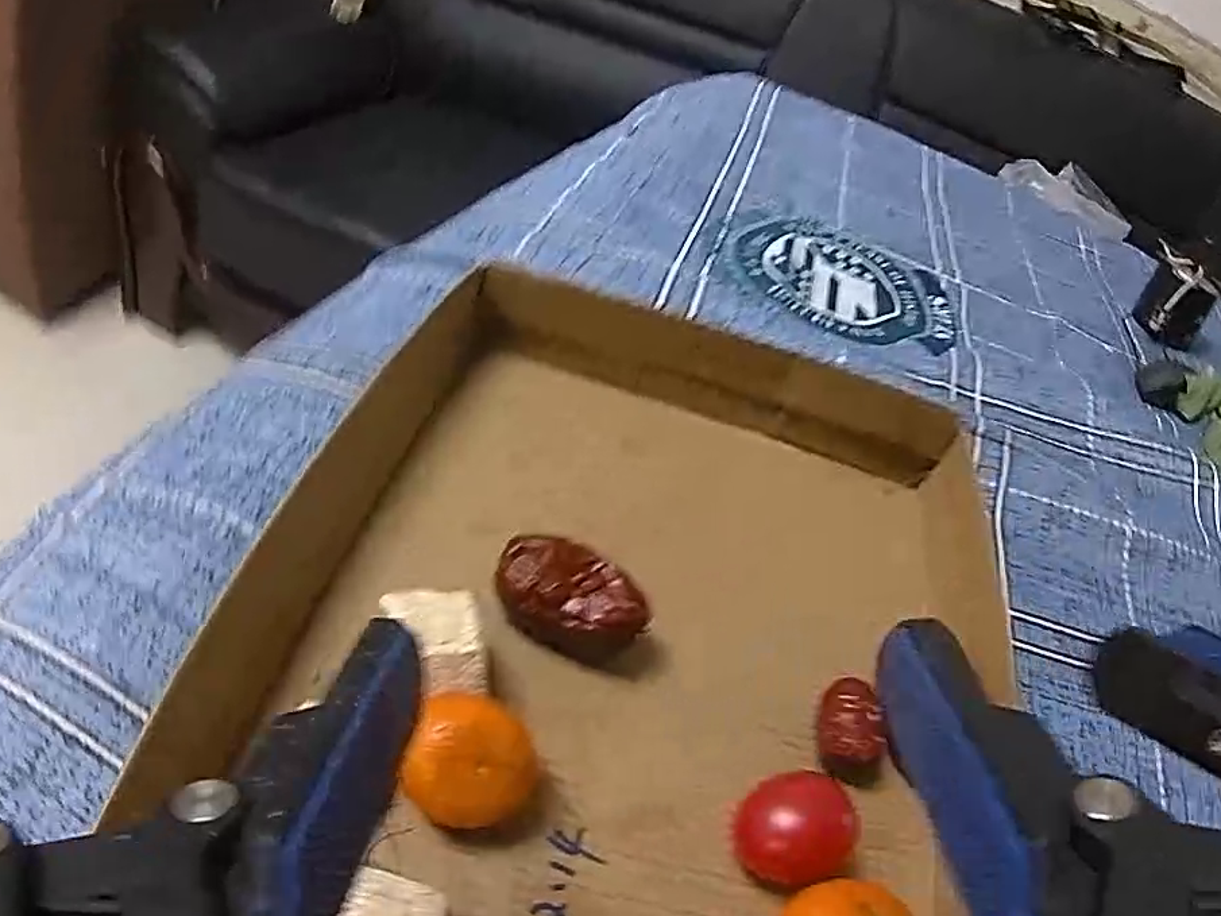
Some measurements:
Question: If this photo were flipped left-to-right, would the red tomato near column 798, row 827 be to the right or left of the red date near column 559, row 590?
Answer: left

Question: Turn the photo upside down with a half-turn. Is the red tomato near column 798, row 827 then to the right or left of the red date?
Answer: left

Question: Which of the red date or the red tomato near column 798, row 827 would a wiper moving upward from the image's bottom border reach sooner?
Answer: the red tomato

